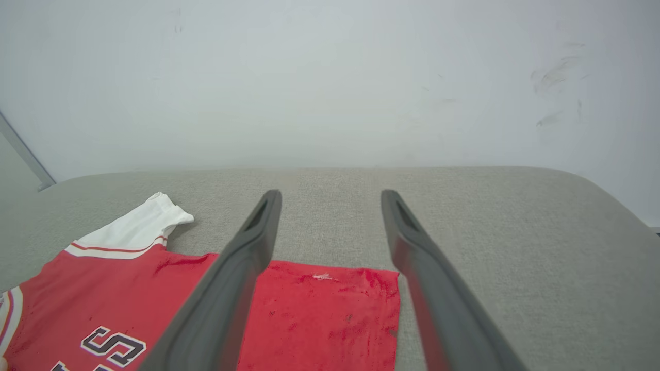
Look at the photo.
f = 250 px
Prompt: Distance, pixel (x=402, y=180) to pixel (x=289, y=218) (metres)? Reply in plain English.
Response: About 0.193 m apart.

Prompt: distance from camera to pixel (x=387, y=36) (metres)? Reply in plain English.
Response: About 0.469 m.

Prompt: Give me the range from the camera to pixel (x=371, y=333). Measure in metres. Reply in plain English.
Response: Depth: 0.209 m.

Prompt: Pixel (x=368, y=104) is it farther from camera than pixel (x=289, y=218)?
Response: yep

Prompt: From this vantage point, how far off is pixel (x=525, y=45) (metres)? Reply in plain English.
Response: Close to 0.444 m.

Prompt: Where along the depth axis is pixel (x=402, y=180), counting from the camera (metres)? Reply in plain English.
Response: Around 0.407 m.

Prompt: Looking at this photo, what's the depth of pixel (x=96, y=304) (metres)? Reply in plain English.
Response: Its depth is about 0.256 m.

